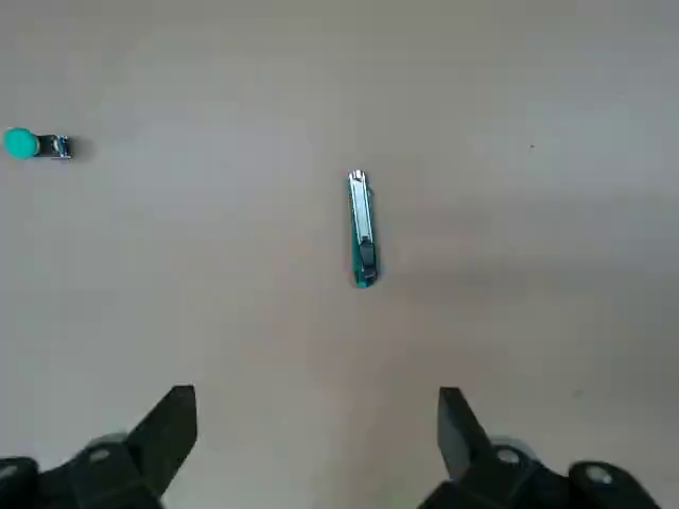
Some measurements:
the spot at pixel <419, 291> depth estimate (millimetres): 623
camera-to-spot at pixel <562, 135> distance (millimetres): 580
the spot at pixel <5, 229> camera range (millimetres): 613
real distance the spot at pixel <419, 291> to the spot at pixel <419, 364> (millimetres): 118
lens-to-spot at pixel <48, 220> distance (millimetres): 610
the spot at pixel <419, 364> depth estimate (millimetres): 643
